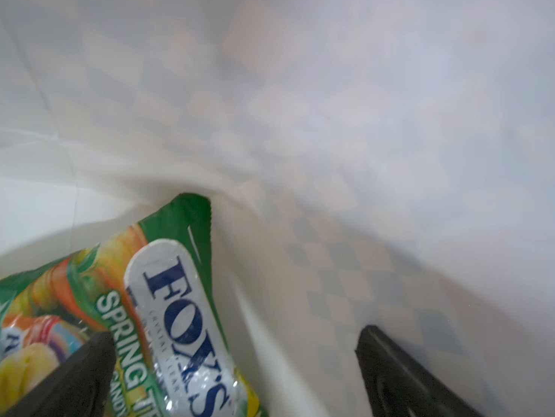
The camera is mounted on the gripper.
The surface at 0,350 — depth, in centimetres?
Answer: 10.4 cm
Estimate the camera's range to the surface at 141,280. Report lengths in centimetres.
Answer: 11.5 cm
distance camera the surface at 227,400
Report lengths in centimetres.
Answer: 12.1 cm
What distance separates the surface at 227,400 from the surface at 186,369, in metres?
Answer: 0.025 m
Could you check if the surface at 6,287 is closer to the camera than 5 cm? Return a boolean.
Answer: false
